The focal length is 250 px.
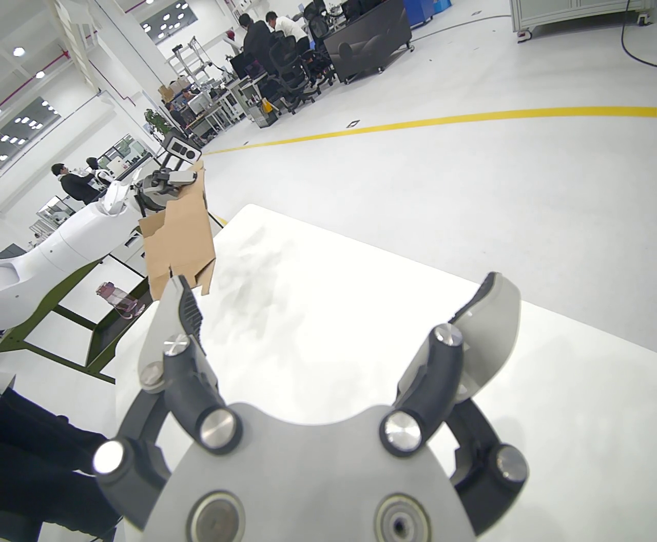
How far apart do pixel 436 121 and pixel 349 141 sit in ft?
2.559

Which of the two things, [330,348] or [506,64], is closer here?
[330,348]

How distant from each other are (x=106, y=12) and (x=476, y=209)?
721.6 cm

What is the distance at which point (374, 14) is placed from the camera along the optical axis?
101.69 inches

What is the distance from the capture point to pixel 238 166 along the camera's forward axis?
3.510 m

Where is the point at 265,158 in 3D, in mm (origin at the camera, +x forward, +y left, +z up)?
(3168, 757, 1263)

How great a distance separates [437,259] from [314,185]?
129.8 centimetres

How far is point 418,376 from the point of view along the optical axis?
70 millimetres

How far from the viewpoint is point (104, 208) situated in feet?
1.487

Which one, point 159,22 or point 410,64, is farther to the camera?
point 159,22

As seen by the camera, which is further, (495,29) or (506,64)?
(495,29)

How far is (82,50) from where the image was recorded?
411.5 centimetres

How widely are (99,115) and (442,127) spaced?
6.713 m

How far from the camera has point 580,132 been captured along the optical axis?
1.097 m

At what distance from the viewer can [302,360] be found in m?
0.353

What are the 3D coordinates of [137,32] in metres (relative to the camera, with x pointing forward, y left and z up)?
(4.503, 3.789, 4.540)

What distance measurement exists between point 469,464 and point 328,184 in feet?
6.548

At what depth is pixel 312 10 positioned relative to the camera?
301.2 centimetres

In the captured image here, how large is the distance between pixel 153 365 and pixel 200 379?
0.020m

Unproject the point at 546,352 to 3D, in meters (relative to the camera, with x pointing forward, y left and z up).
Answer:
(0.217, -0.214, -0.094)

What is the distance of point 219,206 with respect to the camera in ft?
9.132

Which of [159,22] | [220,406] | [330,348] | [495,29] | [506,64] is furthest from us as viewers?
[159,22]

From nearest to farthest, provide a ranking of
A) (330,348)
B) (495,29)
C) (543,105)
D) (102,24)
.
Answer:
1. (330,348)
2. (543,105)
3. (495,29)
4. (102,24)
